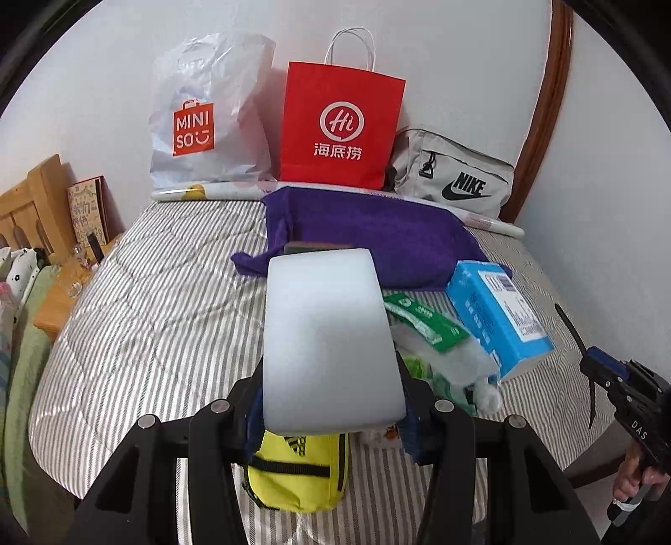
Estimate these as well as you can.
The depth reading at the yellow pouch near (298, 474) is 145 mm.
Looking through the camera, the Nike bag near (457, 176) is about 487 mm away.
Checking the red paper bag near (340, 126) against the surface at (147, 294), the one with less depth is the surface at (147, 294).
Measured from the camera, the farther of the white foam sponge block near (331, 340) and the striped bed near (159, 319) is the striped bed.
